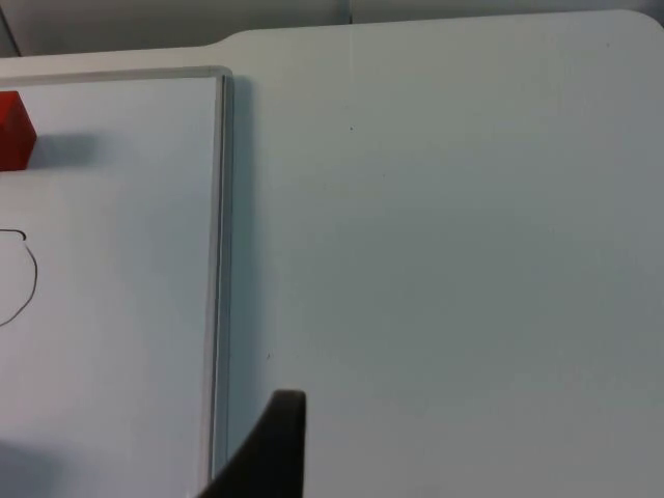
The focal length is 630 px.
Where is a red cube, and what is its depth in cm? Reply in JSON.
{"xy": [17, 132], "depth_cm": 54.7}
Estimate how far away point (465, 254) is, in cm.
49.8
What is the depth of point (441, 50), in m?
0.687
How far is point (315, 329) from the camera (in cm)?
45.3
